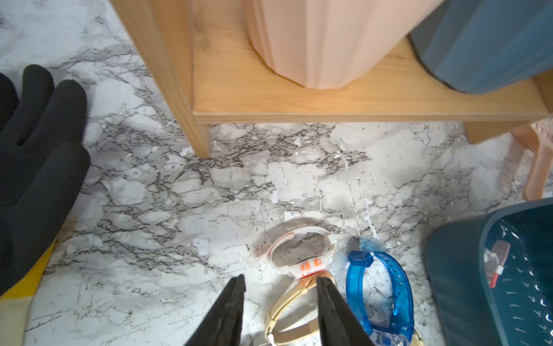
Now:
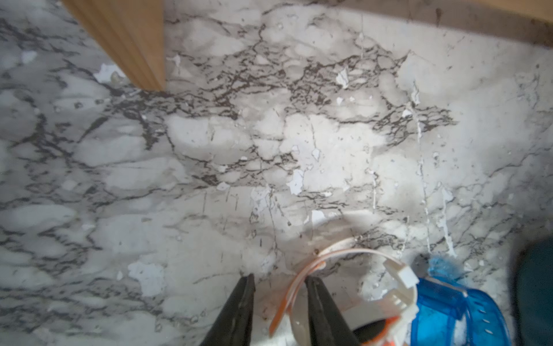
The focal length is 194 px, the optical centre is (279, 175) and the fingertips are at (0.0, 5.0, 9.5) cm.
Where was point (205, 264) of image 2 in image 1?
[228, 240]
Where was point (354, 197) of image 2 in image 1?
[308, 204]
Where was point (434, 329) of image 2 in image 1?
[356, 276]
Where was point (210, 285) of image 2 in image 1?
[231, 251]
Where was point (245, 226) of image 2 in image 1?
[248, 220]
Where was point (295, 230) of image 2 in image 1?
[275, 222]
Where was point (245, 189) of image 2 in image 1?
[248, 201]
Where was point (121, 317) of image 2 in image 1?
[189, 265]
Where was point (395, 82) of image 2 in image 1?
[329, 140]
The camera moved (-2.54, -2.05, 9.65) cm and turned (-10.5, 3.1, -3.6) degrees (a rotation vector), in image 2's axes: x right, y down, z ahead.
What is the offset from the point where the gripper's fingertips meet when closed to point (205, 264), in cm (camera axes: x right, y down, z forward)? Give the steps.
Same point in image 1: (228, 240)
Lens distortion: small
With the camera's turn undone = (228, 240) rotated by (10.5, -3.1, 3.6) degrees = (216, 200)
Shift in y = 200 - 264 = -64 px
Pixels from centre = 200 - 175 = 25 px
Depth = (focal length * move down - pixels from centre * move ahead) / shift = (194 * (-2.05) - 25 * 9.65) / (-64) = (-397.7 - 241.25) / (-64) = -638.95 / (-64) = 10.0 cm
Right of the camera: about -3.8 cm
Down from the camera: about 4.3 cm
Offset = (right, down, depth) - fingertips = (-3.8, 4.3, 10.0) - (0.0, 5.0, 9.5) = (-3.8, -0.7, 0.5) cm
Between the fingers? maybe
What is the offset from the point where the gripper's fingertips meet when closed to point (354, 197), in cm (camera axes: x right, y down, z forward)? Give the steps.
Same point in image 1: (308, 204)
Lens distortion: small
With the camera's turn undone = (308, 204) rotated by (10.5, -3.1, 3.6) degrees = (296, 170)
Shift in x = 296 - 354 = -58 px
Pixels from centre = 296 - 279 = 17 px
Depth = (focal length * move right - pixels from centre * move ahead) / shift = (194 * (-2.54) - 17 * 9.65) / (-58) = (-492.76 - 164.05) / (-58) = -656.81 / (-58) = 11.3 cm
Right of the camera = (x - centre x) * depth / focal length = (354 - 279) * 11.3 / 194 = 4.4 cm
Down from the camera = (y - centre y) * depth / focal length = (197 - 175) * 11.3 / 194 = 1.3 cm
Offset = (right, down, depth) - fingertips = (4.4, 1.3, 11.3) - (0.0, 5.0, 9.5) = (4.4, -3.7, 1.8) cm
Between the fingers? no
